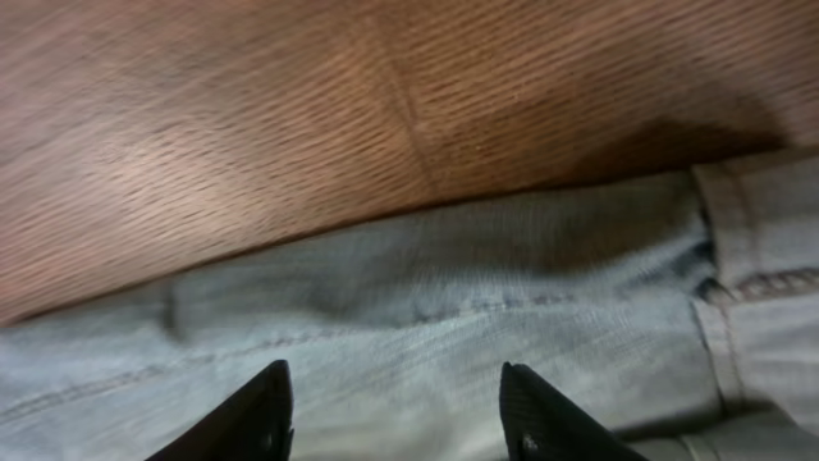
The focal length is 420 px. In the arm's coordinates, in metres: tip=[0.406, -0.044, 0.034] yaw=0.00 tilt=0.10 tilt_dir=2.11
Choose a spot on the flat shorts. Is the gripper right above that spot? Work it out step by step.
Flat shorts: at (422, 307)
Spot straight below the gripper: (412, 294)
Offset right in the image ≈ 0.003 m
Offset up in the image ≈ -0.005 m
Image right, in the arm's axes = (cos(yaw), sin(yaw)) = (cos(0.00), sin(0.00)) = (1.000, 0.000)
Image up, in the arm's axes = (-sin(yaw), cos(yaw)) = (0.000, 1.000)
Move = offset right × image right + offset up × image up = 0.003 × (1.000, 0.000) + (-0.005) × (0.000, 1.000) = (0.003, -0.005) m
Goal = tip + move = (0.406, -0.044) + (0.003, -0.005) = (0.409, -0.049) m
Length of the move = √(0.003² + (-0.005)²) = 0.006 m
Lined up (within 0.02 m)? 0.006 < 0.02, so yes
